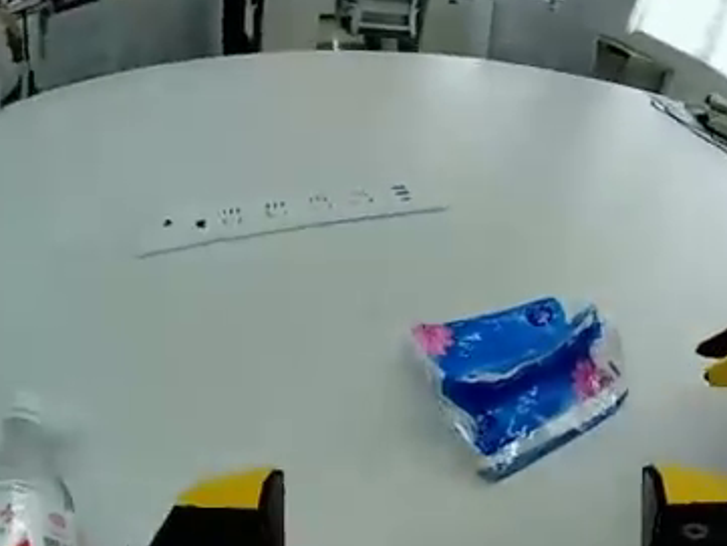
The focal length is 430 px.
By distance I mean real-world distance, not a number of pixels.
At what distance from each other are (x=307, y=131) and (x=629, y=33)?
2582 millimetres

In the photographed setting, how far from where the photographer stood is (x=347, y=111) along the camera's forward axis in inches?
22.24

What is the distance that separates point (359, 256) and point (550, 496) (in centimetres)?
22.5

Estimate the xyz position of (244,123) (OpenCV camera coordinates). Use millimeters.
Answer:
(-160, -189, 514)

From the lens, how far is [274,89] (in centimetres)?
61.5

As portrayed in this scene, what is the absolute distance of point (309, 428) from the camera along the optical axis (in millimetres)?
232

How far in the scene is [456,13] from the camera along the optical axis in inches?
110.87

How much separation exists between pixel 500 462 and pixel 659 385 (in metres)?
0.16

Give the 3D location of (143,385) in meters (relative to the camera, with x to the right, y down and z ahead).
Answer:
(-0.144, 0.068, 0.240)

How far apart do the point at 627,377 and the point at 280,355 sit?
0.25 metres

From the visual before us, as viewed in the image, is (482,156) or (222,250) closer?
(222,250)

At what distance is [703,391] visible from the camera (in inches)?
10.01

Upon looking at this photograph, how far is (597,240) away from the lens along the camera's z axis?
0.40 m

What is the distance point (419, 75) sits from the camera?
0.74 metres

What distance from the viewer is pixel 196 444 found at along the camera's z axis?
0.712 feet

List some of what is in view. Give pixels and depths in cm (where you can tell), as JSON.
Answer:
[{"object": "white worktop", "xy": [291, 109], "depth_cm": 55.5}, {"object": "white socket strip", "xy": [291, 214], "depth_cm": 37.7}, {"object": "water bottle", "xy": [25, 528]}, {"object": "blue tissue pack", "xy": [516, 377], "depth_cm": 23.3}]

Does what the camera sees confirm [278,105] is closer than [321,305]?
No

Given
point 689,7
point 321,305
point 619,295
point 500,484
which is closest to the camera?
point 500,484
